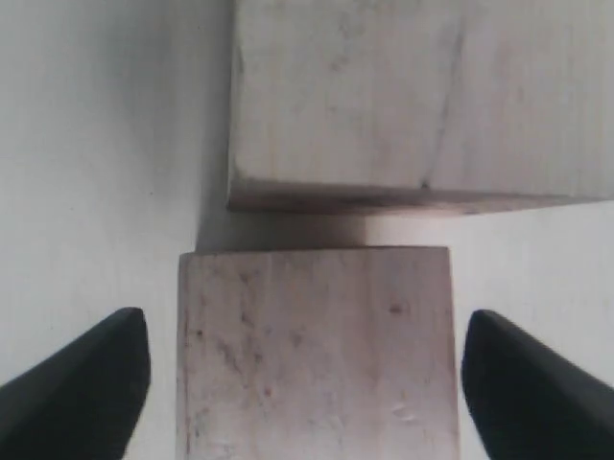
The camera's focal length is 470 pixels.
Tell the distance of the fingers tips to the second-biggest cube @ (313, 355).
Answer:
roughly 0.9in
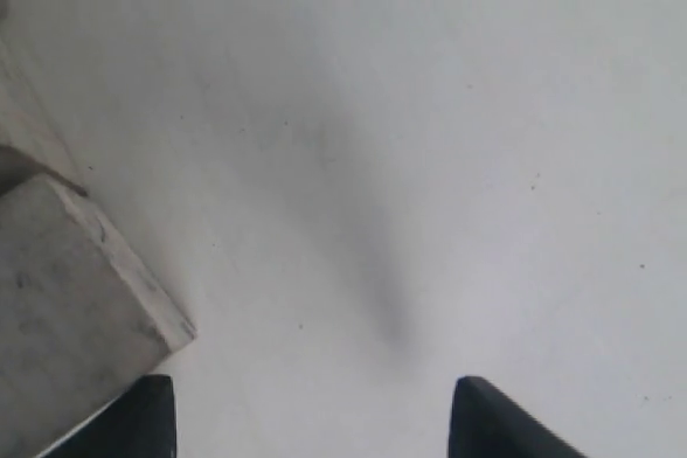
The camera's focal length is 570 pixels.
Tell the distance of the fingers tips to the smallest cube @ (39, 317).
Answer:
roughly 2.2in
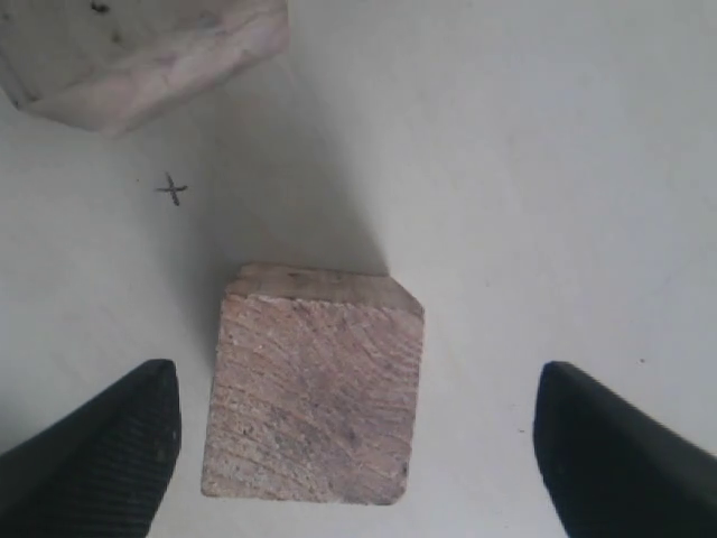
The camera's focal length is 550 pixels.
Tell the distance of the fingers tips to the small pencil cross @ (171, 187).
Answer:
roughly 3.7in
